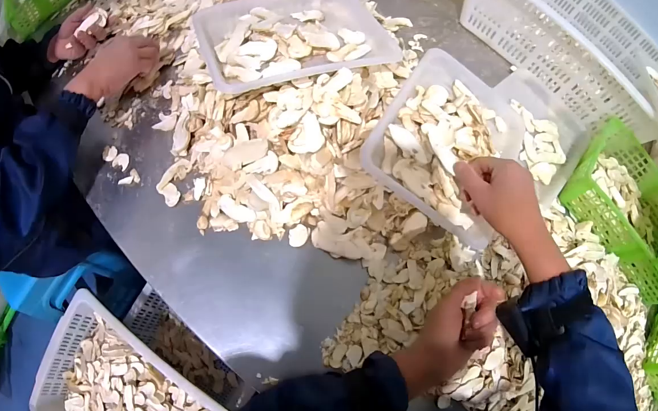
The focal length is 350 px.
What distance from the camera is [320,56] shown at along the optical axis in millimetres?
456

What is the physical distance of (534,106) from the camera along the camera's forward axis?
1.895 ft

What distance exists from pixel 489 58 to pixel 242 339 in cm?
67.5

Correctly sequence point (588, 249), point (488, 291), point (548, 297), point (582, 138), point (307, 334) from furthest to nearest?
point (582, 138) → point (588, 249) → point (307, 334) → point (488, 291) → point (548, 297)

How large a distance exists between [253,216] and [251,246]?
40 mm

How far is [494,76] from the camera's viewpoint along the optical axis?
598 millimetres

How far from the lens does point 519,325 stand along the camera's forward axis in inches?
12.65

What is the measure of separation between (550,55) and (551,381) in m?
0.585

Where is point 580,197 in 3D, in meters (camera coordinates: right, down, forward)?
(0.435, -0.027, 0.498)

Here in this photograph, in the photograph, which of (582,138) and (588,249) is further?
(582,138)

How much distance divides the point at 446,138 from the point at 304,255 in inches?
9.04

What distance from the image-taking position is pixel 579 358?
0.233 meters

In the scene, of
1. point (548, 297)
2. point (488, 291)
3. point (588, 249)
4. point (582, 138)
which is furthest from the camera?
point (582, 138)

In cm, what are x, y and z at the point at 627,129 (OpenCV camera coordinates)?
(55.0, -17.0, 47.2)

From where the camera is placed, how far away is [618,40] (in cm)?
61.2

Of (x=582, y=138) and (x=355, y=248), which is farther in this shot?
(x=582, y=138)

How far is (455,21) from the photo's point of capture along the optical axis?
0.665 metres

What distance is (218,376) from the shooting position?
95.8 cm

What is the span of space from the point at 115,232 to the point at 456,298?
46.4cm

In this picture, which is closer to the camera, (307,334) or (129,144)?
(307,334)

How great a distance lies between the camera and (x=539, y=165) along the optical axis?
1.707 feet

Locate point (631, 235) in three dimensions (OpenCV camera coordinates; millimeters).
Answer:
(479, 32, 403)

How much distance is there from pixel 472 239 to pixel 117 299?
1.078 m
